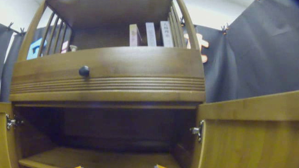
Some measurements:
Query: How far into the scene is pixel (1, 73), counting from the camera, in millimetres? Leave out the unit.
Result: 779
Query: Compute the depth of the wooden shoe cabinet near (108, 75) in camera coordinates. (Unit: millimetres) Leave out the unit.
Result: 330
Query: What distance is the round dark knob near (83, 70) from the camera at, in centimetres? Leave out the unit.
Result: 31.3
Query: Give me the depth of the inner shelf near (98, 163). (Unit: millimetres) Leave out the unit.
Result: 394
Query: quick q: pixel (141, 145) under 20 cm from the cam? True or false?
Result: False
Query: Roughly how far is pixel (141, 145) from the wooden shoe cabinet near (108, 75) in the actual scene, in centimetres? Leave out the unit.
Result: 41.7
